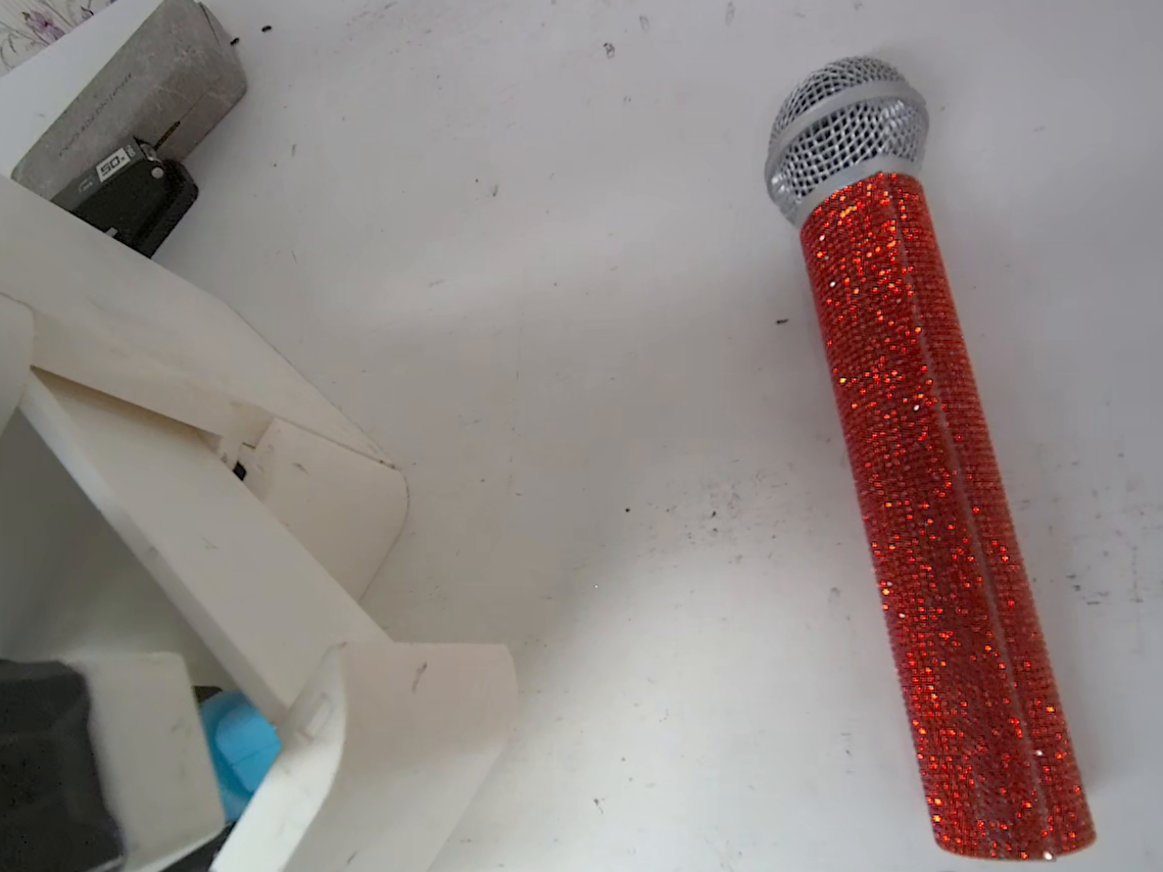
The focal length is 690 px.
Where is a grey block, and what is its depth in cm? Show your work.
Position in the image: (164, 87)
Endpoints: (93, 79), (182, 159)
Size in the image = √((182 - 93)² + (159 - 79)²) = 120 px
Actual size ≈ 6.8 cm
Depth = focal length · actual size / size in the image = 690 · 6.8 / 120 = 39.1 cm
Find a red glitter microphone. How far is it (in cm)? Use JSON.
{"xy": [845, 147], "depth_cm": 21.6}
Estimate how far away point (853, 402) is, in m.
0.215
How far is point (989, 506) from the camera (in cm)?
19.1
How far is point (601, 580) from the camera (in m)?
0.268
